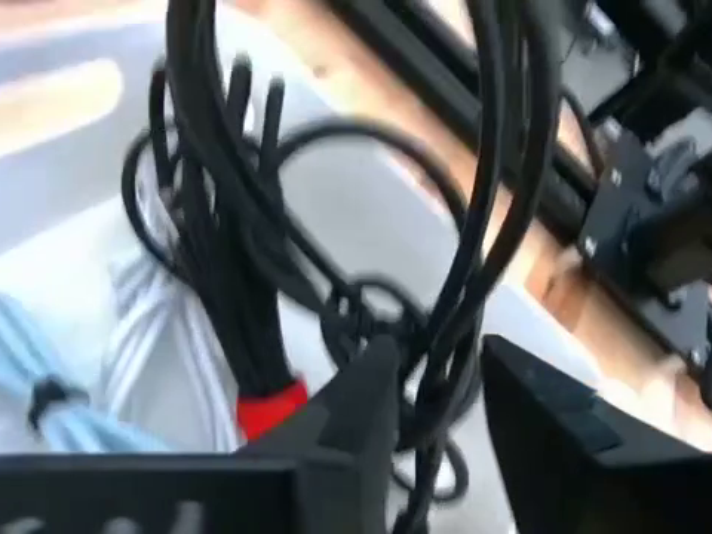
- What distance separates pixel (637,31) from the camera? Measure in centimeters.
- approximately 60.9 centimeters
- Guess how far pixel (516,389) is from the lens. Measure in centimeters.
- approximately 7.9 centimeters
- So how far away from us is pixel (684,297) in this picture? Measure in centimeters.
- approximately 33.2 centimeters
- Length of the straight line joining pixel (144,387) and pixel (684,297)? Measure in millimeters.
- approximately 353 millimeters
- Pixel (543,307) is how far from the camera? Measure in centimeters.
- approximately 30.0 centimeters
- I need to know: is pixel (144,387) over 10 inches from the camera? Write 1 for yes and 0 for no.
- 0
